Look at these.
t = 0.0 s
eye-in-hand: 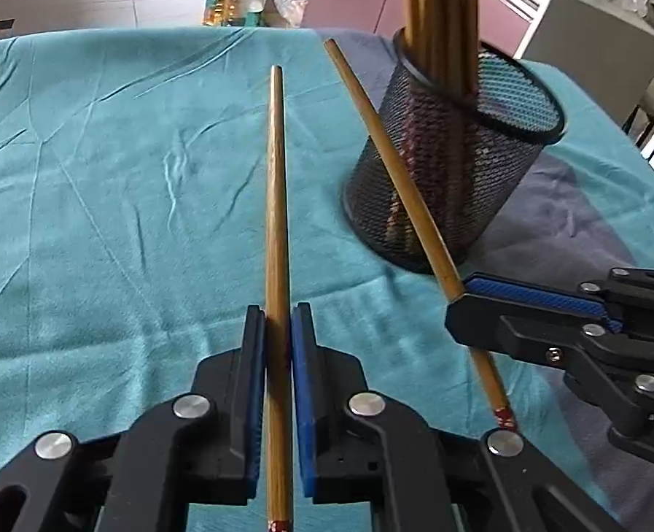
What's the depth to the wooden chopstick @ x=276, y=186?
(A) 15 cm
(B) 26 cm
(A) 15 cm
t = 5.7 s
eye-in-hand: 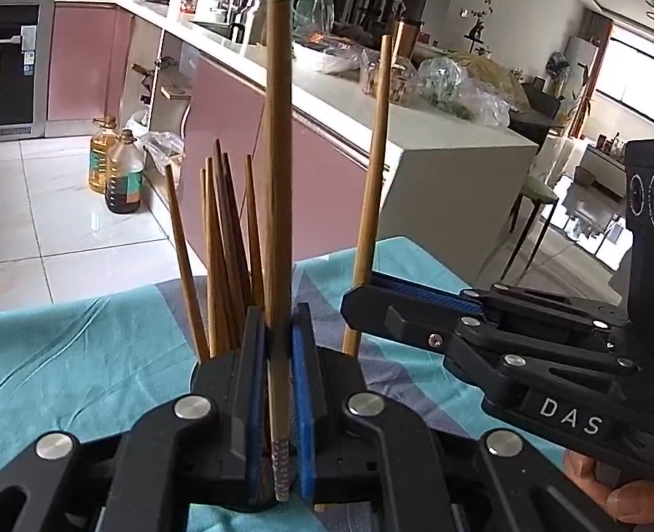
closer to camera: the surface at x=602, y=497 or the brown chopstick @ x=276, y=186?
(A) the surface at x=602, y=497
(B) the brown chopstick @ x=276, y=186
(B) the brown chopstick @ x=276, y=186
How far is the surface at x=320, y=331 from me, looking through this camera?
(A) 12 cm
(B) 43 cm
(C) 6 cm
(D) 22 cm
(B) 43 cm
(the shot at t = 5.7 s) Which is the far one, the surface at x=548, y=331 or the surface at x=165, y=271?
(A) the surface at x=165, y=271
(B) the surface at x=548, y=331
(A) the surface at x=165, y=271
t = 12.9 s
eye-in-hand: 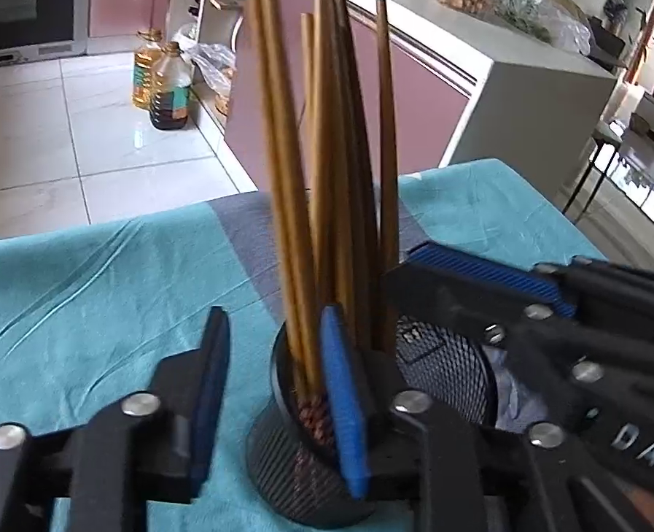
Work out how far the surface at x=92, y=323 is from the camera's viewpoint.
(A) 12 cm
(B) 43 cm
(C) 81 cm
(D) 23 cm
(D) 23 cm
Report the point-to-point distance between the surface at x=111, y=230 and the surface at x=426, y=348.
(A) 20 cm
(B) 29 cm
(A) 20 cm
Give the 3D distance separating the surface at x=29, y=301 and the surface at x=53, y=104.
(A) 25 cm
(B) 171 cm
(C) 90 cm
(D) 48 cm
(B) 171 cm
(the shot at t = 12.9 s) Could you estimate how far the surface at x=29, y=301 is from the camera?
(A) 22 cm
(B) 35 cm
(A) 22 cm
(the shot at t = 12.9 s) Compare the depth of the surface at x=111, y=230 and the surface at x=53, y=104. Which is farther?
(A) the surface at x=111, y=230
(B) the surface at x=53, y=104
(B) the surface at x=53, y=104
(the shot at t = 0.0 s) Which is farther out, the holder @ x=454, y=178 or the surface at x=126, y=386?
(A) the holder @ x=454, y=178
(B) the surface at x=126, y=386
(A) the holder @ x=454, y=178
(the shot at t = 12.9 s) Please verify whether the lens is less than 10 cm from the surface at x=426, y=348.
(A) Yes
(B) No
(B) No
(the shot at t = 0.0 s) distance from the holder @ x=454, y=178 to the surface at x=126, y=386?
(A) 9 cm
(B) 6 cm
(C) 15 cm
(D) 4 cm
(C) 15 cm
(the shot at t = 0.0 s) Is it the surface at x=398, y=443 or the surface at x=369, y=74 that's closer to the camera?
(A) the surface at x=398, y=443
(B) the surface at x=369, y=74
(A) the surface at x=398, y=443
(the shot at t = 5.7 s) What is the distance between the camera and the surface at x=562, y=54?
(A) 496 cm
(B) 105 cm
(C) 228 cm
(A) 496 cm
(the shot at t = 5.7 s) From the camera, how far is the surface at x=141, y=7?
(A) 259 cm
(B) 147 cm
(B) 147 cm
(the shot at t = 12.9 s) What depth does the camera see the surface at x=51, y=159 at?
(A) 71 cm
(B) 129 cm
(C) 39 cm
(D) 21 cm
(B) 129 cm
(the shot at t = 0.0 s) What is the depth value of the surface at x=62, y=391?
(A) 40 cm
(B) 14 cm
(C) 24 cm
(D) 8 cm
(B) 14 cm
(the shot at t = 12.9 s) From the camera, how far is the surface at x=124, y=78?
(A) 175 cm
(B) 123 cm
(A) 175 cm
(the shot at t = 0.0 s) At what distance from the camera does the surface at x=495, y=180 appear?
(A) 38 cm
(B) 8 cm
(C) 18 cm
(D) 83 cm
(C) 18 cm
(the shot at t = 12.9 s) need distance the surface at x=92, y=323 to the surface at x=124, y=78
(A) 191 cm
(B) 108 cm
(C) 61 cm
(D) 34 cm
(A) 191 cm
